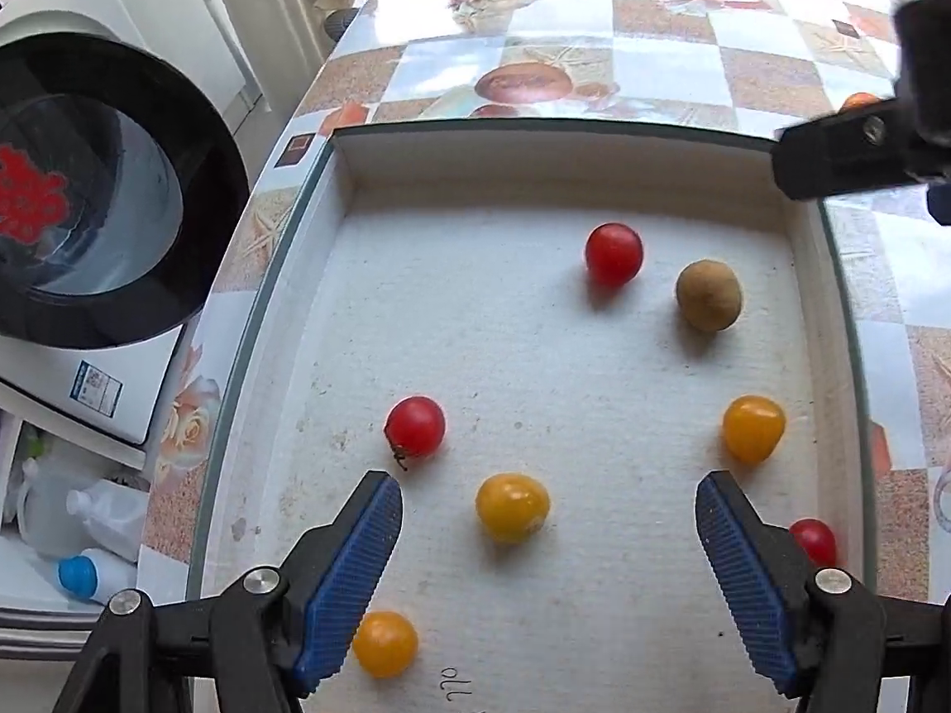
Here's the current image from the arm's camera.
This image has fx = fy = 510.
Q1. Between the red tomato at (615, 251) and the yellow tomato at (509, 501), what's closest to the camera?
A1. yellow tomato

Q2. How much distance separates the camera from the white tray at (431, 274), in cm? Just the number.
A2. 20.2

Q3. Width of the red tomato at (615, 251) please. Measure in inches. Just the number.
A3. 0.8

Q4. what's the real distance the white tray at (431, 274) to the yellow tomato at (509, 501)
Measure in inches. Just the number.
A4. 4.0

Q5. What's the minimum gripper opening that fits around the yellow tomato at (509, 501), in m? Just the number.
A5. 0.022

